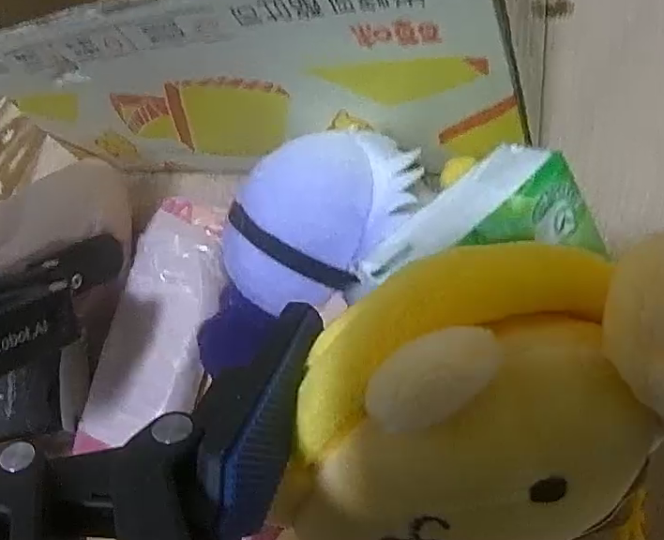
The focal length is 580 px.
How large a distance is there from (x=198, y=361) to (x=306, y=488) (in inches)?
5.30

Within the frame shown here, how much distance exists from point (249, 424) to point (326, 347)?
0.068 feet

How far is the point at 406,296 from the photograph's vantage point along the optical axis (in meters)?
0.092

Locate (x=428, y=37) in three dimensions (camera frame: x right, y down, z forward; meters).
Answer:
(0.025, -0.062, 0.146)

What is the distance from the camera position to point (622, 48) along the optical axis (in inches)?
8.06

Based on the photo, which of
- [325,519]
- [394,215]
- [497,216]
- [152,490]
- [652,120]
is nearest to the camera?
[152,490]

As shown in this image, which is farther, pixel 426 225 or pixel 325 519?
pixel 426 225

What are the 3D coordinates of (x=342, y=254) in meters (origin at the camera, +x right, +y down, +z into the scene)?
(0.003, -0.005, 0.172)

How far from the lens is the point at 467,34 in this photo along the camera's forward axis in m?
0.141

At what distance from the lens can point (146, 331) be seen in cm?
22.9

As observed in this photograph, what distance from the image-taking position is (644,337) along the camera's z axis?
75 millimetres

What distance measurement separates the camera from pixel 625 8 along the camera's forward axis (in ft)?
0.691

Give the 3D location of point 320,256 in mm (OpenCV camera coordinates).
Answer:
(-3, -4, 172)

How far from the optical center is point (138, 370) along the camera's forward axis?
224 millimetres

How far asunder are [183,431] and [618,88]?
201 mm

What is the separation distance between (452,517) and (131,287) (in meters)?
0.185

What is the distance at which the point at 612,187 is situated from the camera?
187 millimetres

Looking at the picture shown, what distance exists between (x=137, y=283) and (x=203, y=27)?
0.385 ft

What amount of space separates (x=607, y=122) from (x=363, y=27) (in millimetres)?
109

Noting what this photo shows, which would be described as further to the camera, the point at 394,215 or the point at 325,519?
the point at 394,215

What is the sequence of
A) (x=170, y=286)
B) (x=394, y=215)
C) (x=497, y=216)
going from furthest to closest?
(x=170, y=286) > (x=394, y=215) > (x=497, y=216)

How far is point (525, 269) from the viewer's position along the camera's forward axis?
90mm
